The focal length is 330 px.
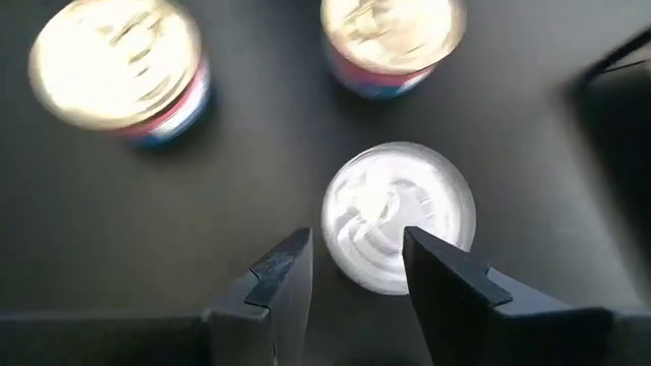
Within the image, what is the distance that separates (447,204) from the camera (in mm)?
192

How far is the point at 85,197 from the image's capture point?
0.690 ft

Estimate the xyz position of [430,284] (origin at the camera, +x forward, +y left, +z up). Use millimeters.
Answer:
(83, -25, -25)

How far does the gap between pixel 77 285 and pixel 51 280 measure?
16 millimetres

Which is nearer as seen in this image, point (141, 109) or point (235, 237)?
point (141, 109)

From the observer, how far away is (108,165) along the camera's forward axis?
216mm

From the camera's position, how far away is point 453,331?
0.073 m

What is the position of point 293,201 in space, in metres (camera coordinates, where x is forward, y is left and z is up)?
(0.222, 0.026, -0.011)

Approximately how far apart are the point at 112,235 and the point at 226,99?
11.5 centimetres

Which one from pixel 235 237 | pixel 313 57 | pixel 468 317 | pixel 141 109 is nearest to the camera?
pixel 468 317

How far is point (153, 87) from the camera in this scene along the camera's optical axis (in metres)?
0.185

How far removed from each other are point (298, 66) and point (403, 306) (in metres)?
0.183

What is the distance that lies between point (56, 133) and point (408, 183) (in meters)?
0.231

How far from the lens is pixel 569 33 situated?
0.892 ft

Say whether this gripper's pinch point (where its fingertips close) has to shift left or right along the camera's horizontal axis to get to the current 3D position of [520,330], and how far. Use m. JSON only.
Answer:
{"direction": "right", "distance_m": 0.019}

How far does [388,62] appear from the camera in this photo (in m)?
0.202

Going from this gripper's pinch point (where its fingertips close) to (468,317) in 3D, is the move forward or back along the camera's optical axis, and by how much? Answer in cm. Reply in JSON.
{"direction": "back", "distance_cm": 4.3}

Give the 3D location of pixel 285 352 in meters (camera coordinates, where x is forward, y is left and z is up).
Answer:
(0.068, 0.010, -0.035)

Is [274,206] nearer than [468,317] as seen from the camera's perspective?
No

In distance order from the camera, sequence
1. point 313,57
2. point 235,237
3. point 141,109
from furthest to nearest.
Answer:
point 313,57
point 235,237
point 141,109

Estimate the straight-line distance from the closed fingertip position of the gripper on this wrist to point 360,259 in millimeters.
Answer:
74

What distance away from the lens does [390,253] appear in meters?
0.181

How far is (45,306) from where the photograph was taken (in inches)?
7.69

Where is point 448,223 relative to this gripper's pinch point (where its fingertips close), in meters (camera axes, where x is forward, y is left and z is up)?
(0.081, -0.056, -0.003)

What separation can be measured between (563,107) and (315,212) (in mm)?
210

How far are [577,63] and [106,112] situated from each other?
33.9 centimetres

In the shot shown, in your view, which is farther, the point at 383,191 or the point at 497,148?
the point at 497,148
